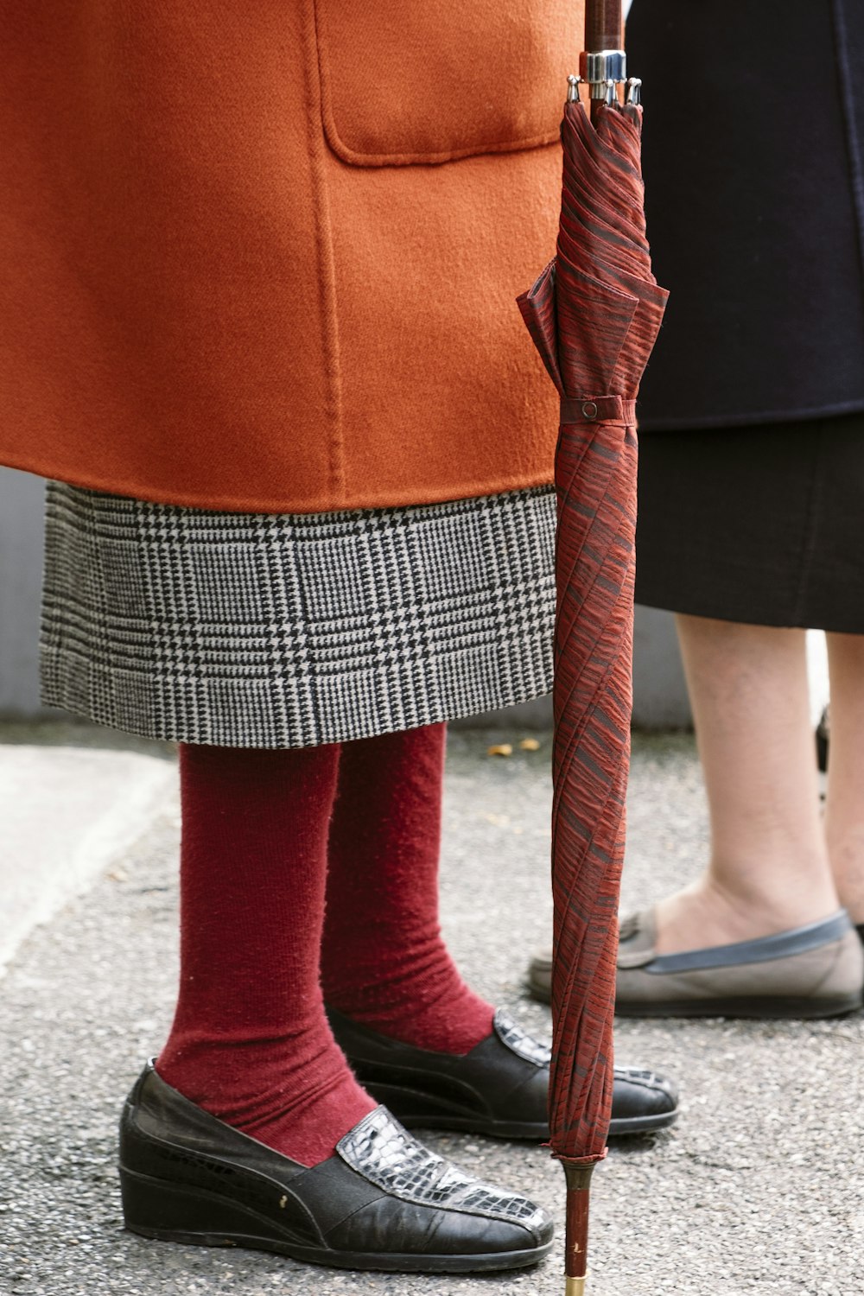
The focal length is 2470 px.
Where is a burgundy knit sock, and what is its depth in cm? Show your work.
Position in the image: (258, 951)
Edge pixels: (243, 749), (270, 1146)
Size in pixels = √((270 - 243)² + (1146 - 749)²) = 398 px
Real size ≈ 23.0 cm
Distance = focal length × real size / size in pixels = 2470 × 23.0 / 398 = 142.7 cm
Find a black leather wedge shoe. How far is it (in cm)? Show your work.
Position in the image: (315, 1200)
Edge pixels: (121, 1158), (548, 1239)
Size in pixels = √((548 - 121)² + (1239 - 1158)²) = 435 px
Real size ≈ 25.1 cm
Distance = focal length × real size / size in pixels = 2470 × 25.1 / 435 = 142.5 cm
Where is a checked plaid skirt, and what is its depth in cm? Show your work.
Position in the image: (295, 614)
Edge pixels: (46, 622), (550, 611)
Size in pixels = √((550 - 46)² + (622 - 611)²) = 504 px
Real size ≈ 28.0 cm
Distance = focal length × real size / size in pixels = 2470 × 28.0 / 504 = 137.2 cm
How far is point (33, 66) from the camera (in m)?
1.320
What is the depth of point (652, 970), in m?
1.800
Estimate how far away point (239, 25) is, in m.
1.270
